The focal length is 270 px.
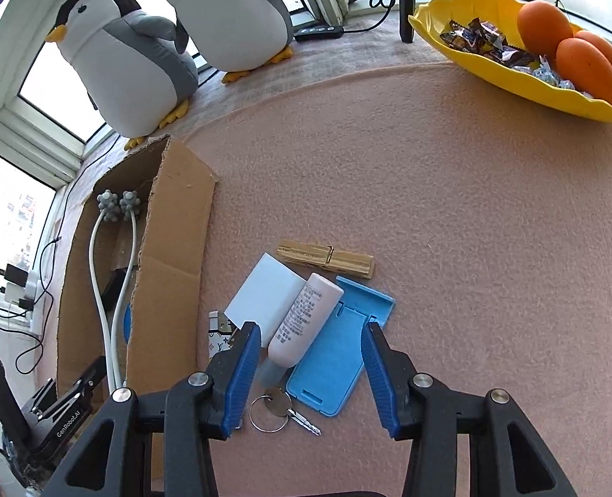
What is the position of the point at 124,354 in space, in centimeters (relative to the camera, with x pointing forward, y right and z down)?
(20.3, -17.7, 10.1)

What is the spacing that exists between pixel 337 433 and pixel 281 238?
0.131 m

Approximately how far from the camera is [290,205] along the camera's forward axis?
0.191m

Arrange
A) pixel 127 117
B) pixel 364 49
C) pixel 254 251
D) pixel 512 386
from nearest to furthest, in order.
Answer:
pixel 512 386, pixel 254 251, pixel 364 49, pixel 127 117

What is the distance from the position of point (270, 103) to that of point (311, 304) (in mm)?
213

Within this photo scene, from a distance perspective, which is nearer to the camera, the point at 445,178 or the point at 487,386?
the point at 487,386

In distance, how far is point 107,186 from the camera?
23.3 cm

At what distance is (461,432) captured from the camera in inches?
2.26

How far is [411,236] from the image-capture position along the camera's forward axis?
15.2 cm

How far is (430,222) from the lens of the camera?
150mm

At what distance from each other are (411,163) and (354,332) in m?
0.117

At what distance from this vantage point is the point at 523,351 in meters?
0.104

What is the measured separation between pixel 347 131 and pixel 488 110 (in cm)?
12.1

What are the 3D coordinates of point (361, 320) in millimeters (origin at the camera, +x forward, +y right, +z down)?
(143, 31, 40)

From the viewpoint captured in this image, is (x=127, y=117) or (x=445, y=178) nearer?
(x=445, y=178)

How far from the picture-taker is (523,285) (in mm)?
116

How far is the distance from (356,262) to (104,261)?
279 millimetres

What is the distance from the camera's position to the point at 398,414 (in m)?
0.062

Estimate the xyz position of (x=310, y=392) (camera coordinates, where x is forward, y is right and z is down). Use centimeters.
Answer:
(13.8, 0.3, 8.2)

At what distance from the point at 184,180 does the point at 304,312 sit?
0.437 ft

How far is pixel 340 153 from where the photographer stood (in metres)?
0.191

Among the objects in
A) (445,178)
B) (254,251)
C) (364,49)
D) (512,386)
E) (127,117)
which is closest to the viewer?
(512,386)

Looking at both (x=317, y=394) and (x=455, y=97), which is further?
(x=455, y=97)
